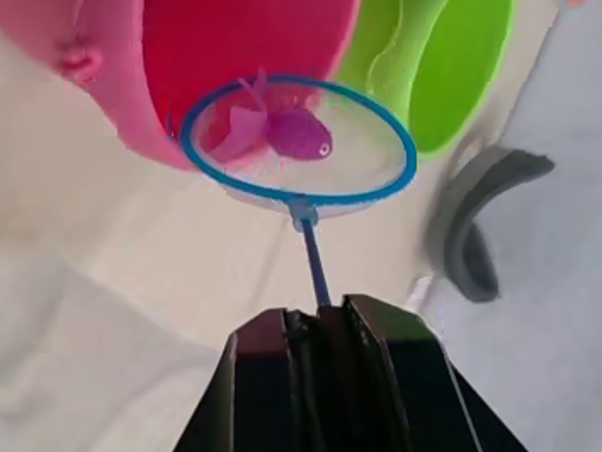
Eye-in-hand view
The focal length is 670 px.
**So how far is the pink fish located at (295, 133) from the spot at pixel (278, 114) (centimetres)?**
0.8

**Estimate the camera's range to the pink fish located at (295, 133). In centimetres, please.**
20.9

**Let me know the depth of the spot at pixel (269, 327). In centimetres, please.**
8.1

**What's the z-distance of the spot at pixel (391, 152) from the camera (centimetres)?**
21.2

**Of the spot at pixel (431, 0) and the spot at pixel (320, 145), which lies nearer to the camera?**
spot at pixel (320, 145)

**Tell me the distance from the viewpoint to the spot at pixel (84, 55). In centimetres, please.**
19.0

